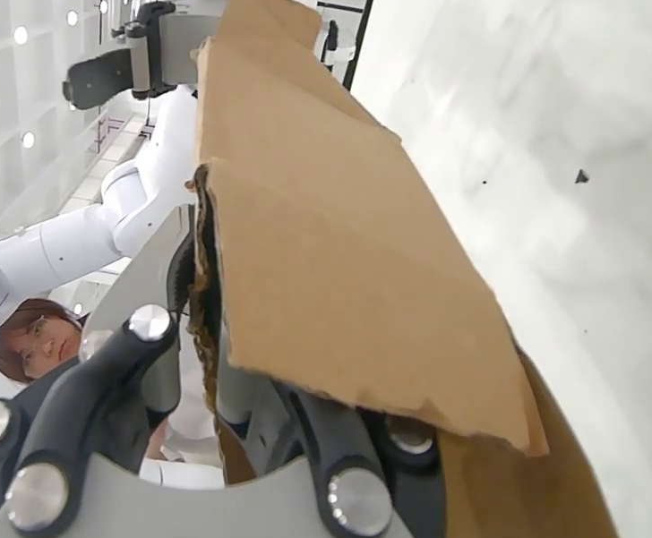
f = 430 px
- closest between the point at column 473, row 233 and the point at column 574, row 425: The point at column 574, row 425.
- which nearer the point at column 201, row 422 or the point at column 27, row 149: The point at column 201, row 422.
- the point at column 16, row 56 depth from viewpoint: 429.6 cm.
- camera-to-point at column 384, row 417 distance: 8.1 cm.
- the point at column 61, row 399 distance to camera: 6.5 cm.
